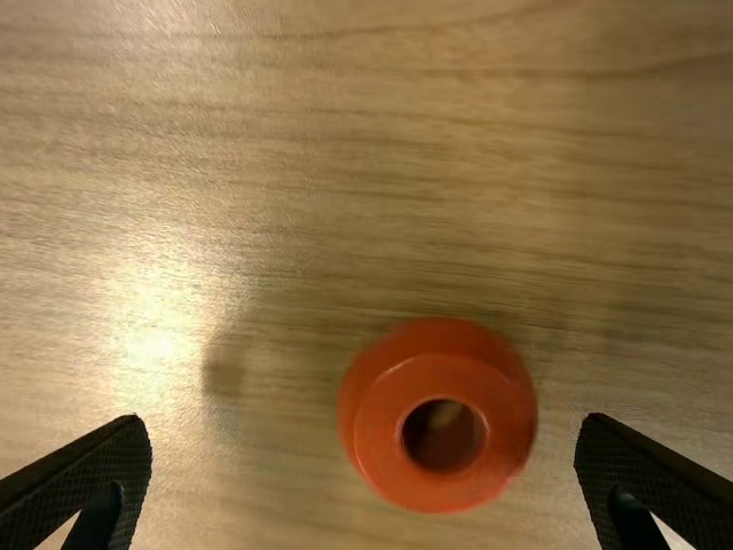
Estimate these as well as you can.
The point at <76, 414>: less than 20 cm from camera? Write 1 for yes and 0 for no.
1
The point at <105, 249>: less than 20 cm from camera? Write 1 for yes and 0 for no.
1
The point at <148, 363>: less than 7.3 cm from camera? Write 1 for yes and 0 for no.
0
The point at <270, 449>: less than 7 cm from camera? Write 1 for yes and 0 for no.
0
